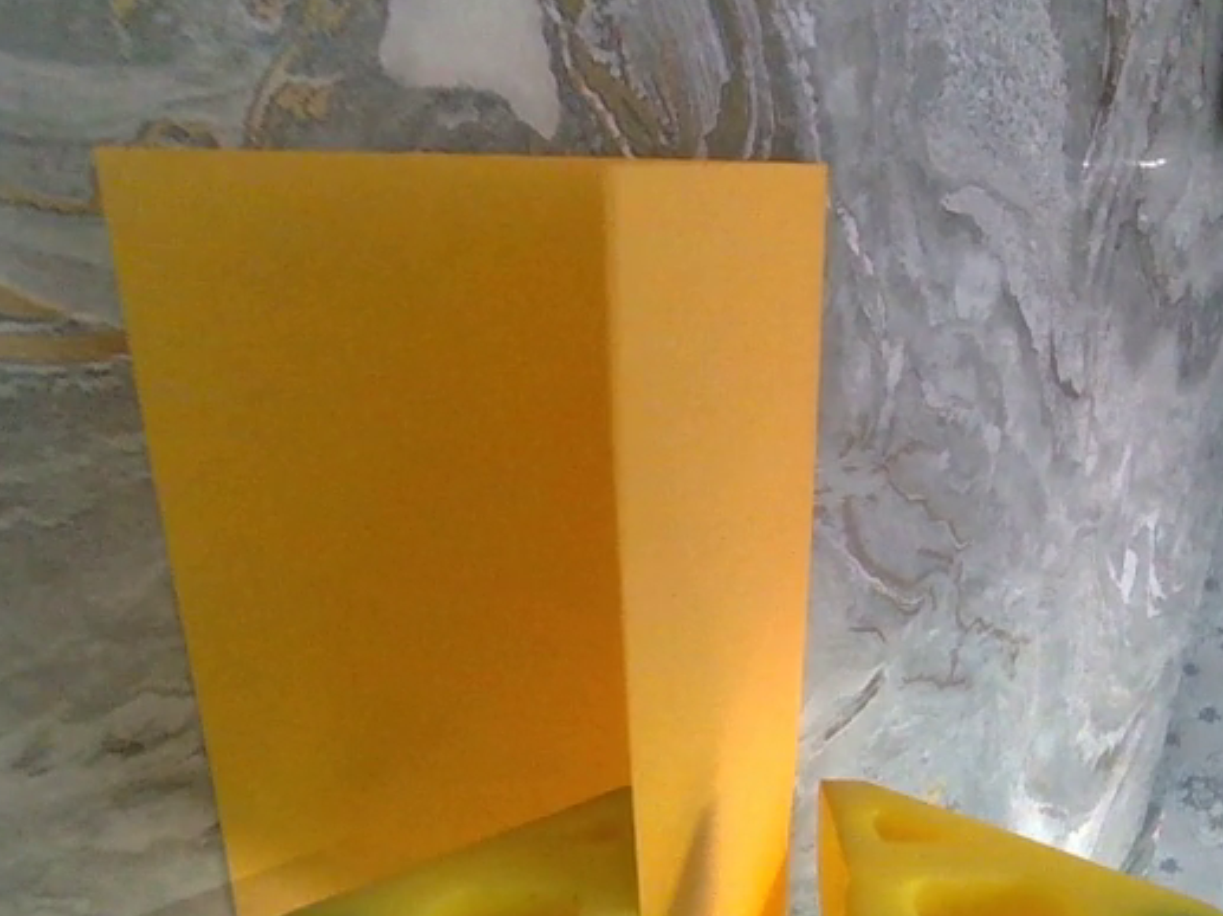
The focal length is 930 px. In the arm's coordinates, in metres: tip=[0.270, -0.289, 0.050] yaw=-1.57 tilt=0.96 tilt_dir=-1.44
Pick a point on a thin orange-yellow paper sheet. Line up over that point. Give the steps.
Thin orange-yellow paper sheet: at (479, 410)
Where the gripper would land: (501, 715)
Offset right in the image ≈ -0.018 m
Offset up in the image ≈ 0.046 m
Image right, in the arm's axes = (cos(yaw), sin(yaw)) = (cos(-1.57), sin(-1.57)) = (0.001, -1.000)
Image up, in the arm's axes = (-sin(yaw), cos(yaw)) = (1.000, 0.001)
Move = offset right × image right + offset up × image up = -0.018 × (0.001, -1.000) + 0.046 × (1.000, 0.001) = (0.046, 0.018) m
Goal = tip + move = (0.270, -0.289) + (0.046, 0.018) = (0.316, -0.271) m
Distance to move = √(0.046² + 0.018²) = 0.049 m
Already lined up (within 0.02 m)? 0.049 ≥ 0.02, so no
